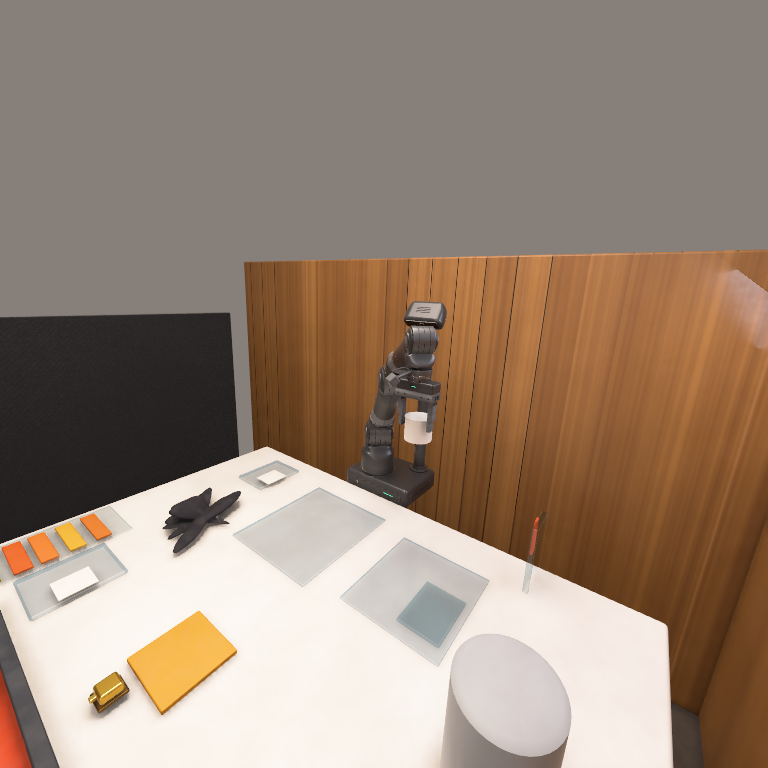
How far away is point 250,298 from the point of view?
275.0cm

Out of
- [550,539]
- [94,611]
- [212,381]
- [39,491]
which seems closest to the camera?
[94,611]

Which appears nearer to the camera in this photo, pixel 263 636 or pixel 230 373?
pixel 263 636

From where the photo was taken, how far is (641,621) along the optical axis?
100.5cm

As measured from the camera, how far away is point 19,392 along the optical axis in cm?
210.1

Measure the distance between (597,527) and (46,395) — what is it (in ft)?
10.184

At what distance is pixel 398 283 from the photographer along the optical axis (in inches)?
76.64

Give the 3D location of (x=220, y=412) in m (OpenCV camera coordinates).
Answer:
(-1.430, 0.249, 3.151)

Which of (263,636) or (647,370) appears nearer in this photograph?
(263,636)

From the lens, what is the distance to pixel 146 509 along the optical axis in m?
1.406

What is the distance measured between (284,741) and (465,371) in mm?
1467

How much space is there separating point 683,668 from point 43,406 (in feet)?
11.566

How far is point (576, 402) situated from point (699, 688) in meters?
1.229

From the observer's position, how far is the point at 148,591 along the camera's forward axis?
1034 millimetres

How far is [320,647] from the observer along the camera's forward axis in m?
0.893

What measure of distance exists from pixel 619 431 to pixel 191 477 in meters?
1.859

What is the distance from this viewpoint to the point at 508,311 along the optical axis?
1.629m

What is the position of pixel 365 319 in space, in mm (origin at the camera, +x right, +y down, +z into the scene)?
(-109, -380, 2124)

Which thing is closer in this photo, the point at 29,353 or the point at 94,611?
the point at 94,611

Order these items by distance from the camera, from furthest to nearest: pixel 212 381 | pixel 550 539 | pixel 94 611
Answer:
pixel 212 381 → pixel 550 539 → pixel 94 611

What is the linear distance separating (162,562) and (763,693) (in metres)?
1.798

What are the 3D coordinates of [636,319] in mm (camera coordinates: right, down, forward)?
(950, -243, 1356)

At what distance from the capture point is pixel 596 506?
1553 millimetres
